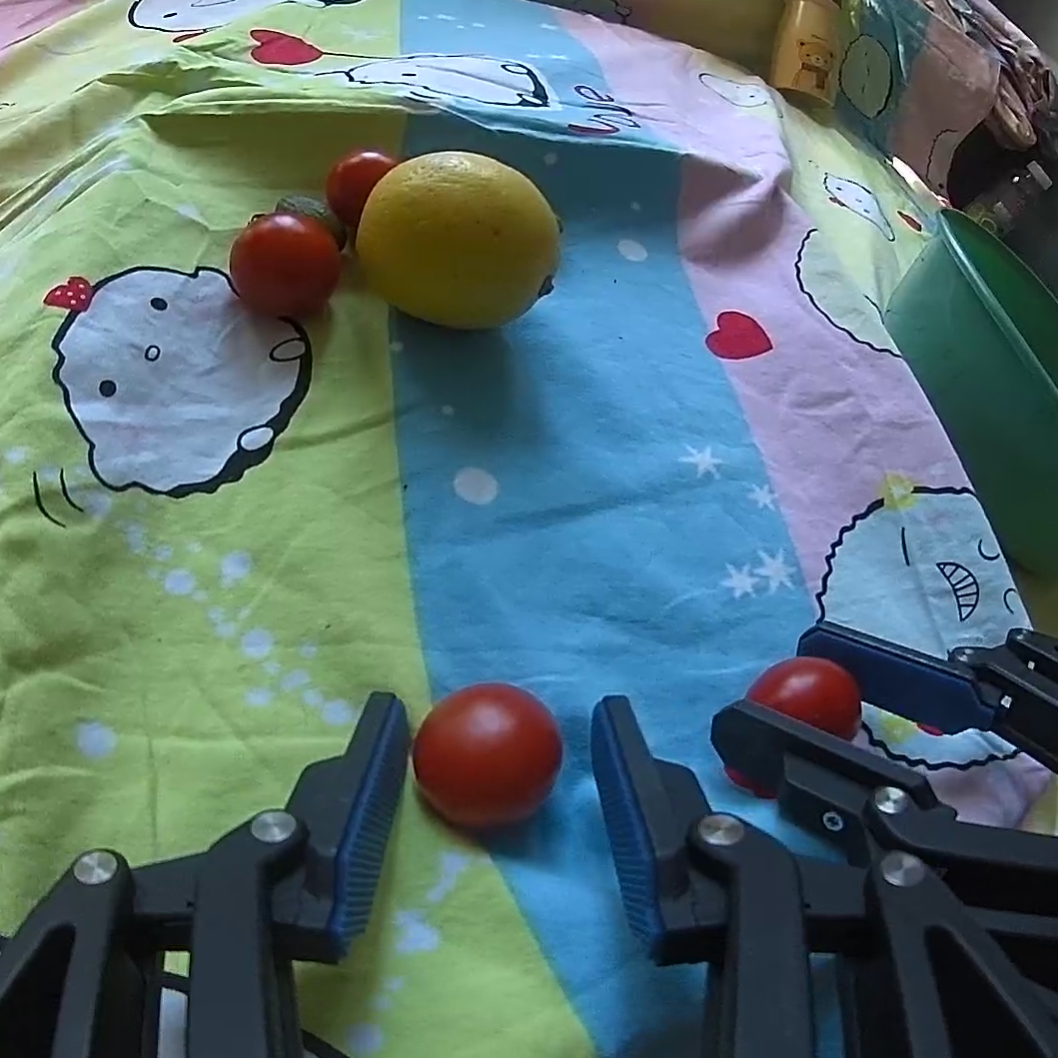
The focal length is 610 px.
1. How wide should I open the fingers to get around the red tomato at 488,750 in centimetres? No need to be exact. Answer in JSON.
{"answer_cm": 3}
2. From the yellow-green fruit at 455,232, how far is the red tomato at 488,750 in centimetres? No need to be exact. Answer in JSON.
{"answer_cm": 12}
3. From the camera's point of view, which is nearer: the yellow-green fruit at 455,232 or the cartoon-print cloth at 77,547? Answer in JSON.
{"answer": "cartoon-print cloth"}
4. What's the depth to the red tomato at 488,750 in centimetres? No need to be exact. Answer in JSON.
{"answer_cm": 11}
